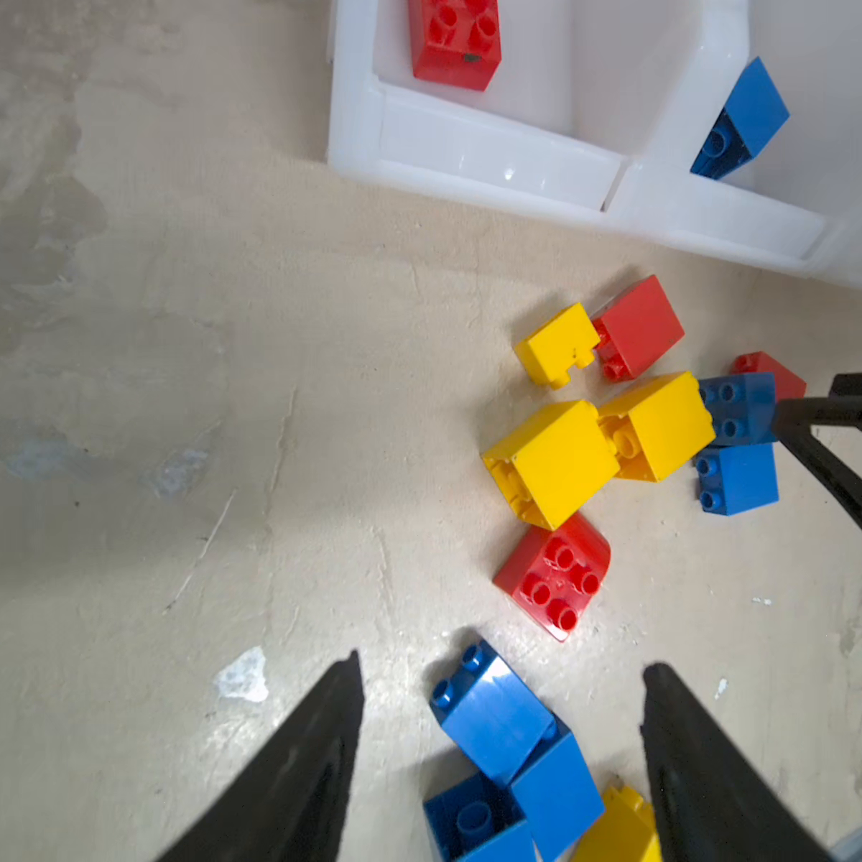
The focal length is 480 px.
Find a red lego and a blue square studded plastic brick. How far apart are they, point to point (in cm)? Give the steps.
Red lego: pixel (554, 569), depth ≈ 19.5 cm
Blue square studded plastic brick: pixel (554, 791), depth ≈ 19.5 cm
Difference across the image ≈ 8.4 cm
Depth difference = 19.5 - 19.5 = 0.0 cm
Total distance = √(difference across the image² + depth difference²) = √(8.4² + 0.0²) = 8.4 cm
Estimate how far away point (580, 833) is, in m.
0.199
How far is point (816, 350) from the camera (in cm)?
29.6
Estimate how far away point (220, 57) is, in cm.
17.2
